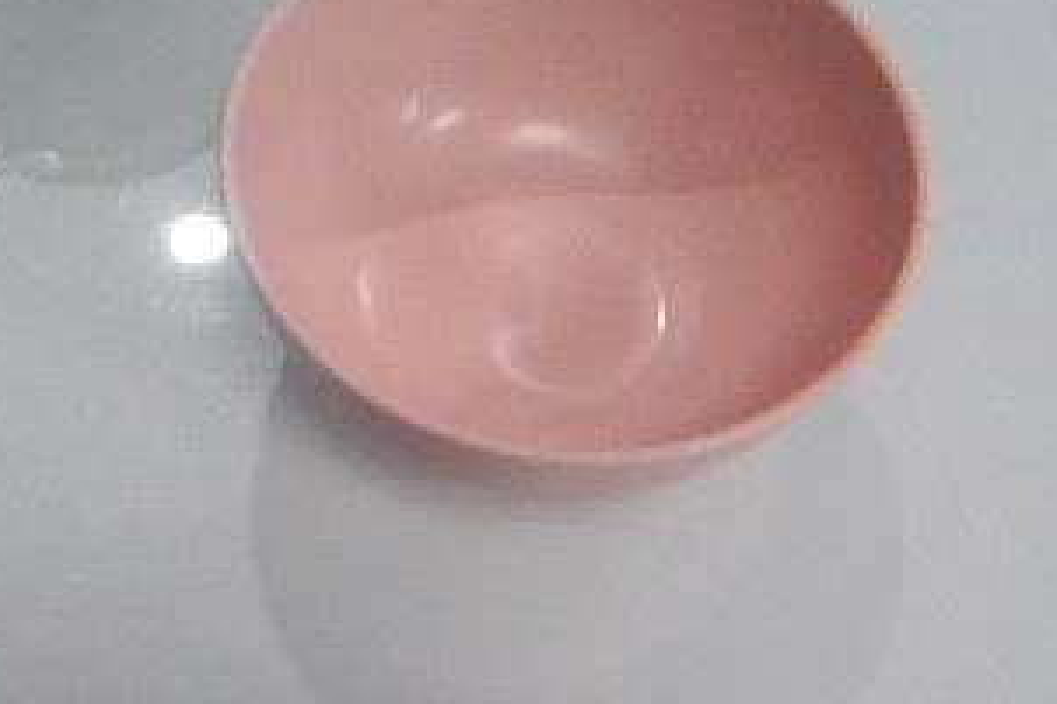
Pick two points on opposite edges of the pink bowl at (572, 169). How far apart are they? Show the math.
True size ≈ 13.1 cm
Edges: (225, 178), (918, 178)
Size in pixels = 918 - 225 = 693 px
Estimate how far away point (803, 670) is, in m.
0.353
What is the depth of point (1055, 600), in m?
0.360
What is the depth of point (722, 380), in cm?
35.2
